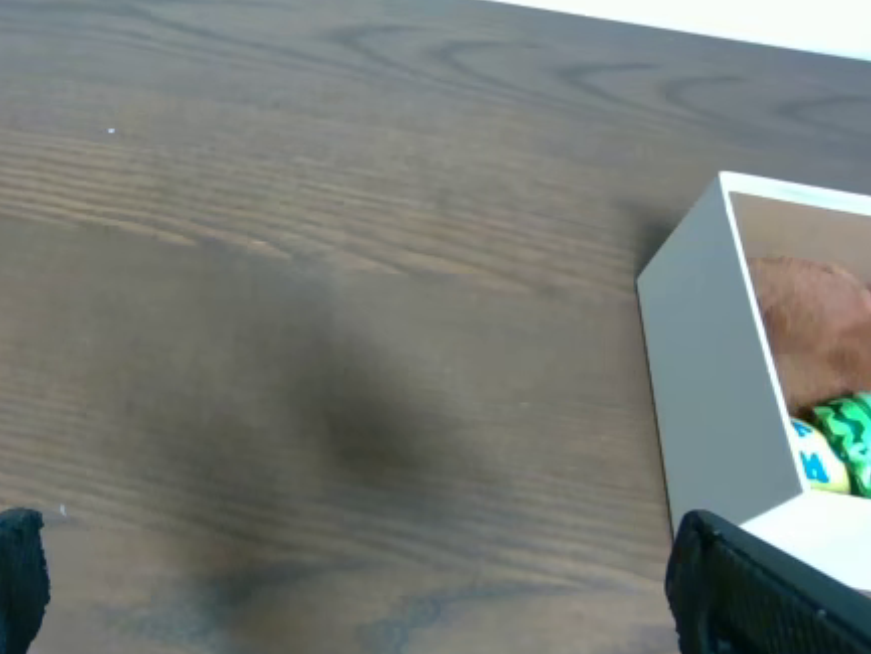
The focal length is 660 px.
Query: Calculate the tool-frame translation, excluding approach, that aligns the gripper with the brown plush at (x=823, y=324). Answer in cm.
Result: 24.0 centimeters right / 7.6 centimeters down
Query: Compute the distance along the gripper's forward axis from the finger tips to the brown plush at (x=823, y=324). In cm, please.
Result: 22.1 centimeters
